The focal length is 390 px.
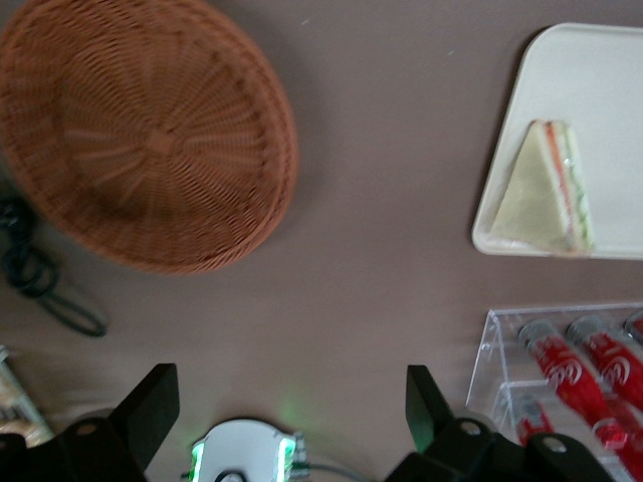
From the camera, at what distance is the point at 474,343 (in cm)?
61.5

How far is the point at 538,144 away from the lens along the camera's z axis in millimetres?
425

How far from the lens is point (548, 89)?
0.415 metres

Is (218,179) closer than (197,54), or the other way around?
(197,54)

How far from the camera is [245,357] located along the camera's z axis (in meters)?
0.615

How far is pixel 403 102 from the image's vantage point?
0.421 meters

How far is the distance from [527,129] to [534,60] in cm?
7.1

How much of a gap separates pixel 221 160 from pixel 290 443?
539mm

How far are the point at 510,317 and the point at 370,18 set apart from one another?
1.499 ft

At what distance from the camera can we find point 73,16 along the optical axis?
13.34 inches

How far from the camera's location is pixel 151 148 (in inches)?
16.69

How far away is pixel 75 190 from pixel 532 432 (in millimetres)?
645

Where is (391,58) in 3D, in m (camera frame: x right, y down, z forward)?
(0.069, -0.192, 0.397)

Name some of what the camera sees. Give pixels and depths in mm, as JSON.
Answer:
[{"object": "reddish-brown wicker basket", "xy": [142, 132], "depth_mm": 415}, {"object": "sandwich", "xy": [543, 192], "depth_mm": 414}]

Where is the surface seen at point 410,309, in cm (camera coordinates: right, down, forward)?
(12.7, 9.3, 57.4)

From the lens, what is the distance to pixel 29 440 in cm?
63.3

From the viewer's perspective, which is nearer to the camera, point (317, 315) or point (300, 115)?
point (300, 115)

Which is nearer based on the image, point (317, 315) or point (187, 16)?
point (187, 16)
